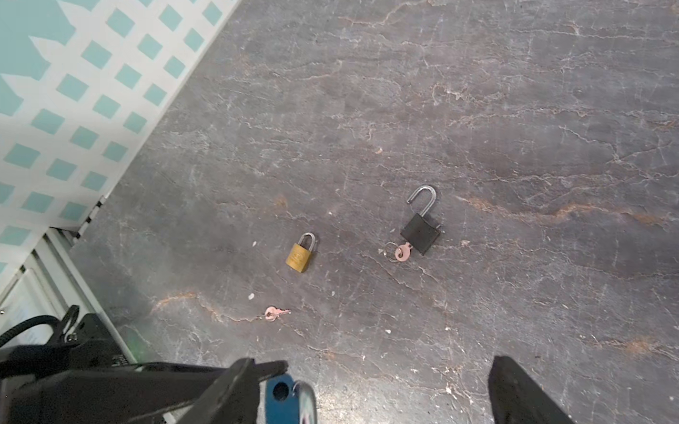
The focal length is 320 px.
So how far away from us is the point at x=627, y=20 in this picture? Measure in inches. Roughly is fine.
12 inches
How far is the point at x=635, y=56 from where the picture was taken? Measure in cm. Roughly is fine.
28 centimeters
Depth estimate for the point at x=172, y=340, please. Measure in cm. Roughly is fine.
43 centimeters
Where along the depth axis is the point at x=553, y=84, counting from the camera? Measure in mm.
310 millimeters
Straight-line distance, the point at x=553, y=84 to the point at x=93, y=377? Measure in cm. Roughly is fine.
41 centimeters
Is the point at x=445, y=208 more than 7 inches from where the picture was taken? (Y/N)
Y
